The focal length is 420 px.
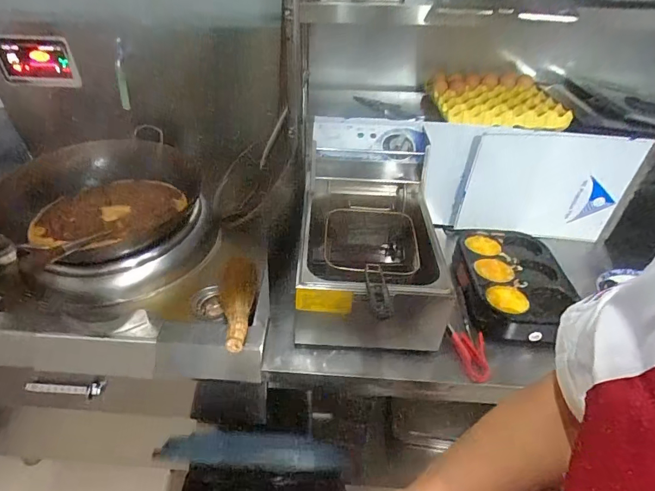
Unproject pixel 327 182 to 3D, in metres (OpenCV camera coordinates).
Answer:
(-0.002, -0.152, 1.007)

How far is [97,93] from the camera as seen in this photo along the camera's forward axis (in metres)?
1.267

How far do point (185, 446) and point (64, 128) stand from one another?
115.6cm

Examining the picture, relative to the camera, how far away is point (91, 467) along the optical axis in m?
1.276

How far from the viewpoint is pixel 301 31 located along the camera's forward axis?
0.985 m

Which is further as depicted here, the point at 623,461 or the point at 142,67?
the point at 142,67

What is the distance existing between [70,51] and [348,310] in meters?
1.049

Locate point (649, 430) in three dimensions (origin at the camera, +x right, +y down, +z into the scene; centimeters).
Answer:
(18.1, 10.5, 24.7)

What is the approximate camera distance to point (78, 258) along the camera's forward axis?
0.956 meters

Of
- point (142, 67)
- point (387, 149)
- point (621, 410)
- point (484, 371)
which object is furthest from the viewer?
point (142, 67)

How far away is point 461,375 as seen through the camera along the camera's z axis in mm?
809

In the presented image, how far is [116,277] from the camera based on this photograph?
100.8 centimetres

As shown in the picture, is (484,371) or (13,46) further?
(13,46)

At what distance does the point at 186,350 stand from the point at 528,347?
691 millimetres

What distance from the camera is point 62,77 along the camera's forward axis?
1196 millimetres

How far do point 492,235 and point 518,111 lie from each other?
0.320 meters

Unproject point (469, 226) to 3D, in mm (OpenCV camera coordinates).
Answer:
(398, -52, 1205)

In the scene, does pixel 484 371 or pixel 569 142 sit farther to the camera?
pixel 569 142

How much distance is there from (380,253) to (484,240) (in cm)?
25.8

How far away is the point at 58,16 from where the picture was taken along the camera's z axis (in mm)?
1017

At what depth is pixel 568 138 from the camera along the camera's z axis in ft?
3.403

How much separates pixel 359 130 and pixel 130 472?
1.250 metres

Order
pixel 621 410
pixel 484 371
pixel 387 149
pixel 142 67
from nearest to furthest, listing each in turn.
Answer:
pixel 621 410
pixel 484 371
pixel 387 149
pixel 142 67
